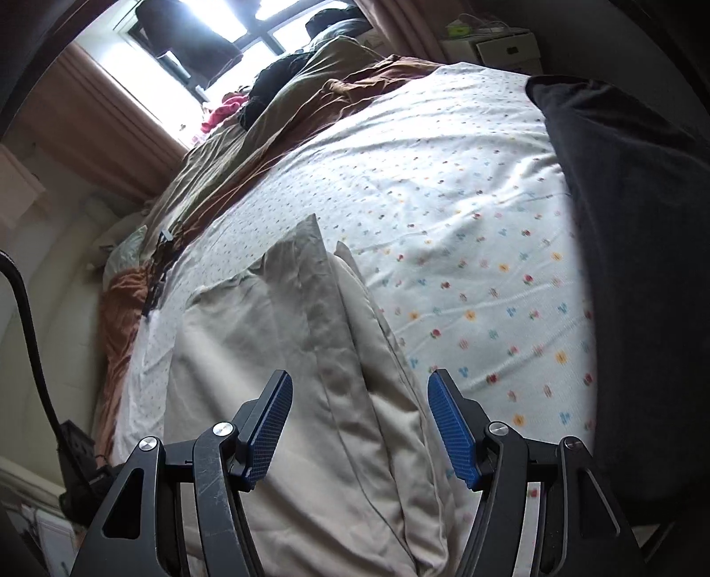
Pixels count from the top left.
> Estimate, in the real 3D scene, the distance from point (433, 80) to point (197, 363). Use millimetres.
726mm
> What's the camera depth reading for point (357, 219)? Use millimetres.
341mm
> does point (389, 462) exceed 300mm in distance from the camera
Reply YES or NO.
NO
> Which is closest to the camera between point (197, 363) and point (520, 234)?
Point (520, 234)
